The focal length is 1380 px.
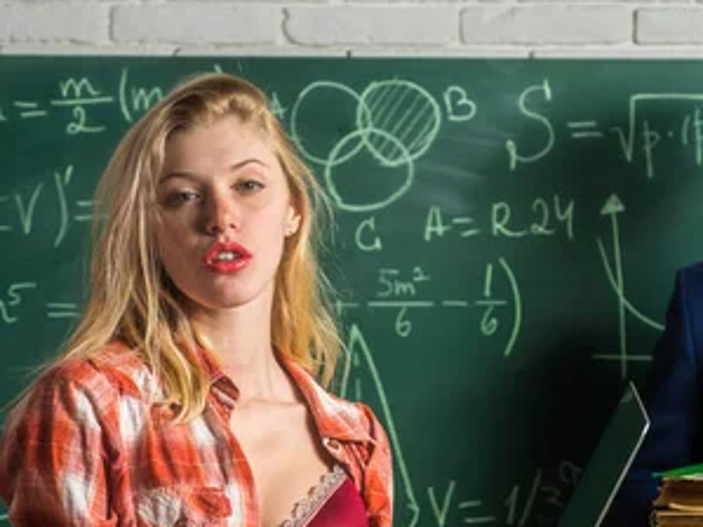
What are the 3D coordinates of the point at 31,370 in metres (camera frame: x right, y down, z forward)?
(-0.64, 0.21, 2.75)

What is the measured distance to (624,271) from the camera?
108 inches

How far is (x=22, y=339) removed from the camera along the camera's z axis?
108 inches

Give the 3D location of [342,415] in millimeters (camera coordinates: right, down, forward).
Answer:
(-11, 181, 1637)

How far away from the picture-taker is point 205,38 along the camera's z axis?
2.78m

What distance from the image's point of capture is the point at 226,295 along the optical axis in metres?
1.50

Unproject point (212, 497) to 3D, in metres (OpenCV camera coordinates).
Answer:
(-0.14, 0.24, 1.41)

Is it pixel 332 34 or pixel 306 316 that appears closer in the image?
pixel 306 316

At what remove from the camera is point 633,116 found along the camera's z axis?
2.75 m

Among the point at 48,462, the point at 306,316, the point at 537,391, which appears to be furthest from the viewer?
the point at 537,391

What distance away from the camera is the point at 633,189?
275cm

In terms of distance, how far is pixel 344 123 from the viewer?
9.08ft

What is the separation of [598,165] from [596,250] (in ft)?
0.55

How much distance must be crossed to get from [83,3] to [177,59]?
0.22 meters

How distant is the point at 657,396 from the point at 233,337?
0.99 meters

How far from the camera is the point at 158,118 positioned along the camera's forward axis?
1.53m

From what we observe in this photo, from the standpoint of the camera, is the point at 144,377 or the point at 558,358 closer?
the point at 144,377

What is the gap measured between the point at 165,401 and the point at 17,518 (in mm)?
191

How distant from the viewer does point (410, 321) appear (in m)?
2.75

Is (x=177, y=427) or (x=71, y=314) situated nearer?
(x=177, y=427)

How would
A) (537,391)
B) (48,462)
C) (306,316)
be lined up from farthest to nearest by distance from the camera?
(537,391) → (306,316) → (48,462)

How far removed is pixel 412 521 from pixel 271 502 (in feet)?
4.07

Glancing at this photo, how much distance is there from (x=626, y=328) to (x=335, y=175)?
2.15 ft
